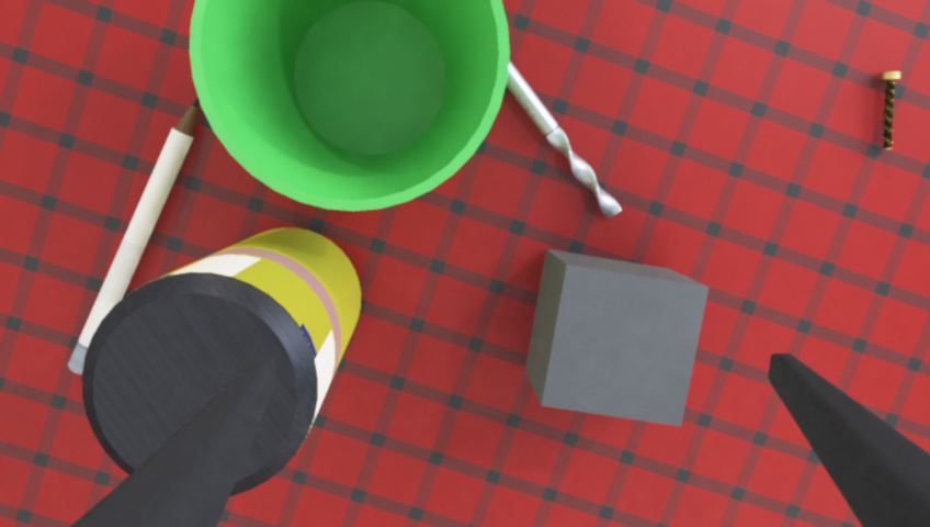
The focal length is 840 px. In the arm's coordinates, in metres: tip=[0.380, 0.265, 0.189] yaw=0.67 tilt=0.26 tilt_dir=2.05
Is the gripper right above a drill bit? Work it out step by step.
Drill bit: at (557, 138)
Going straight down, the gripper lands at: (478, 270)
Error right in the image ≈ 0.029 m
Error up in the image ≈ 0.050 m
Image right, in the arm's axes = (cos(yaw), sin(yaw)) = (cos(0.67), sin(0.67)) = (0.784, 0.621)
Image up, in the arm's axes = (-sin(yaw), cos(yaw)) = (-0.621, 0.784)
Move = error right * image right + error up * image up = 0.029 * (0.784, 0.621) + 0.050 * (-0.621, 0.784) = (-0.008, 0.057) m
Target = tip + move = (0.380, 0.265) + (-0.008, 0.057) = (0.372, 0.322) m
Distance to move = sqrt((-0.008)^2 + 0.057^2) = 0.058 m
Lined up (within 0.02 m)? 0.058 >= 0.02, so no
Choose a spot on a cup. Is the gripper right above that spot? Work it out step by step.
Cup: at (350, 91)
Going straight down, the gripper lands at: (478, 270)
Error right in the image ≈ -0.048 m
Error up in the image ≈ 0.067 m
Image right, in the arm's axes = (cos(yaw), sin(yaw)) = (cos(0.67), sin(0.67)) = (0.784, 0.621)
Image up, in the arm's axes = (-sin(yaw), cos(yaw)) = (-0.621, 0.784)
Move = error right * image right + error up * image up = -0.048 * (0.784, 0.621) + 0.067 * (-0.621, 0.784) = (-0.079, 0.023) m
Target = tip + move = (0.380, 0.265) + (-0.079, 0.023) = (0.301, 0.288) m
Distance to move = sqrt((-0.079)^2 + 0.023^2) = 0.082 m
Lined up (within 0.02 m)? 0.082 >= 0.02, so no
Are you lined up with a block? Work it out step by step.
Block: at (614, 337)
Going straight down, the gripper lands at: (478, 270)
Error right in the image ≈ 0.042 m
Error up in the image ≈ -0.017 m
Image right, in the arm's axes = (cos(yaw), sin(yaw)) = (cos(0.67), sin(0.67)) = (0.784, 0.621)
Image up, in the arm's axes = (-sin(yaw), cos(yaw)) = (-0.621, 0.784)
Move = error right * image right + error up * image up = 0.042 * (0.784, 0.621) + (-0.017) * (-0.621, 0.784) = (0.043, 0.013) m
Target = tip + move = (0.380, 0.265) + (0.043, 0.013) = (0.423, 0.278) m
Distance to move = sqrt(0.043^2 + 0.013^2) = 0.045 m
Lined up (within 0.02 m)? 0.045 >= 0.02, so no
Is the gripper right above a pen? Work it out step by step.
Pen: at (138, 231)
Going straight down, the gripper lands at: (478, 270)
Error right in the image ≈ -0.125 m
Error up in the image ≈ 0.018 m
Image right, in the arm's axes = (cos(yaw), sin(yaw)) = (cos(0.67), sin(0.67)) = (0.784, 0.621)
Image up, in the arm's axes = (-sin(yaw), cos(yaw)) = (-0.621, 0.784)
Move = error right * image right + error up * image up = -0.125 * (0.784, 0.621) + 0.018 * (-0.621, 0.784) = (-0.109, -0.064) m
Target = tip + move = (0.380, 0.265) + (-0.109, -0.064) = (0.271, 0.201) m
Distance to move = sqrt((-0.109)^2 + (-0.064)^2) = 0.126 m
Lined up (within 0.02 m)? 0.126 >= 0.02, so no
